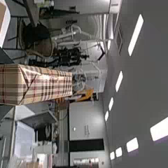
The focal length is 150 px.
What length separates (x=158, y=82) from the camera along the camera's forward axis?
300.8 centimetres

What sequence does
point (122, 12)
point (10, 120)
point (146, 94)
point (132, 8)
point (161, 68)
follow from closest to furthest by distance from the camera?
point (10, 120) → point (161, 68) → point (146, 94) → point (132, 8) → point (122, 12)

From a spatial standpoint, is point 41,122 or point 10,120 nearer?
point 10,120

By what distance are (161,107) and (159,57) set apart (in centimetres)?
94.4

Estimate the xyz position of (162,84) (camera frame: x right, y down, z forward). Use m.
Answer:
(1.432, 0.006, 2.837)

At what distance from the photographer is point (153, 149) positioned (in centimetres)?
322.5

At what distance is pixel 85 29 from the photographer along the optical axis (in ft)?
16.903

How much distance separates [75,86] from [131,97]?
174.8cm

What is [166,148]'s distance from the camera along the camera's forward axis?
9.052ft

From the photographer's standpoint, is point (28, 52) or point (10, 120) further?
point (28, 52)

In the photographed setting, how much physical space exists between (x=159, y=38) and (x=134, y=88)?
1519 millimetres

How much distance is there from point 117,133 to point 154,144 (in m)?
2.354

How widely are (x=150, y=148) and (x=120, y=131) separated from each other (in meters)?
1.838

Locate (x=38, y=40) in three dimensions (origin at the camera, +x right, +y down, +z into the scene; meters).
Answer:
(-0.638, -0.608, 2.072)

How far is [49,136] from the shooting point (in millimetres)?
1483

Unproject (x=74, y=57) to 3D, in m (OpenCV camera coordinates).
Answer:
(-0.219, -0.569, 3.198)

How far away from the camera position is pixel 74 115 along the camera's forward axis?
6883mm

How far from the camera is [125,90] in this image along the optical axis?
472.8 cm

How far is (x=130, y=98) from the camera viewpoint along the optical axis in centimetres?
438.8

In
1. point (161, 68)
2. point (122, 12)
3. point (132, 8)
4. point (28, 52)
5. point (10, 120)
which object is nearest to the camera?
point (10, 120)

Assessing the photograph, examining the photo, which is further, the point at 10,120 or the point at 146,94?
the point at 146,94

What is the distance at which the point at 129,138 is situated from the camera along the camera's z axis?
4483 millimetres

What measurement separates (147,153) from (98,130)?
11.184ft
